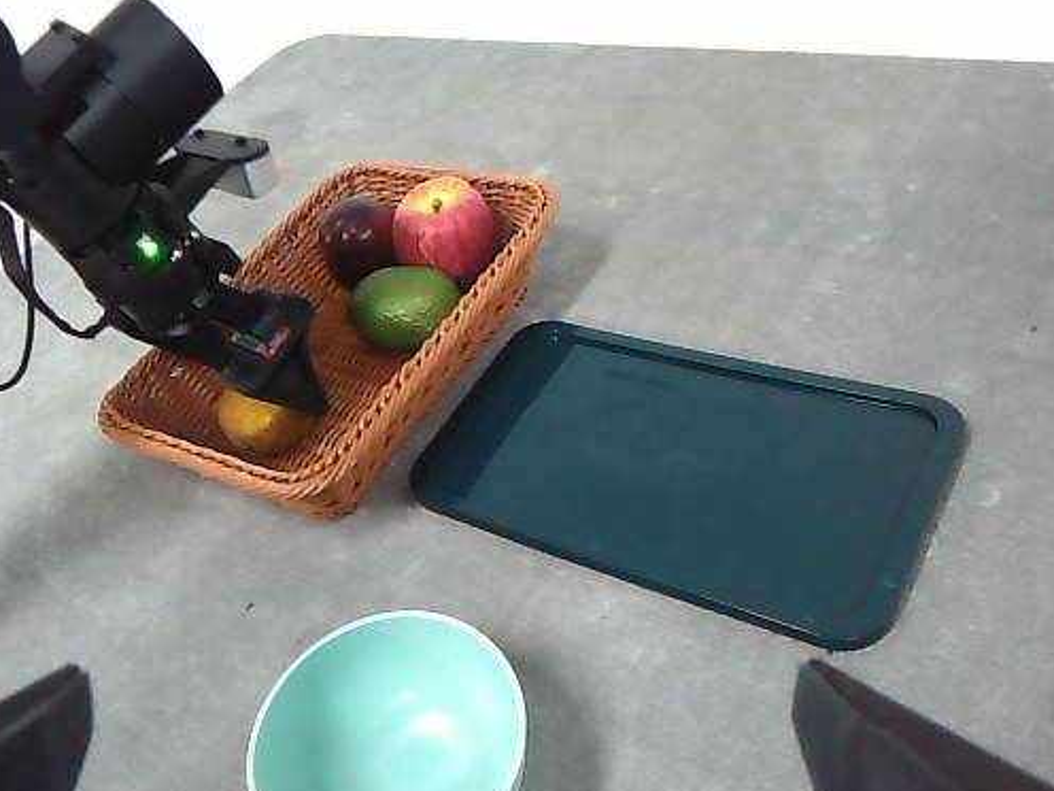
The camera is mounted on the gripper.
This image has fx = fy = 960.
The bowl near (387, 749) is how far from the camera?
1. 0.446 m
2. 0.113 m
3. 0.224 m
1.

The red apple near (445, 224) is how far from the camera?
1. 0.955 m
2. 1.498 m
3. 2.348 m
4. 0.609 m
4.

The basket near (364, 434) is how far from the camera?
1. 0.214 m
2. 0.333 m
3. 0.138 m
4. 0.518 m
4.

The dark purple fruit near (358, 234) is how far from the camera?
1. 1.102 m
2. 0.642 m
2.

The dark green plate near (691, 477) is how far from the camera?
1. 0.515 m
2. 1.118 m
1.

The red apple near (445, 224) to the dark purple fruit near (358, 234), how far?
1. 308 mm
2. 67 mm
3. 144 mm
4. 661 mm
2.

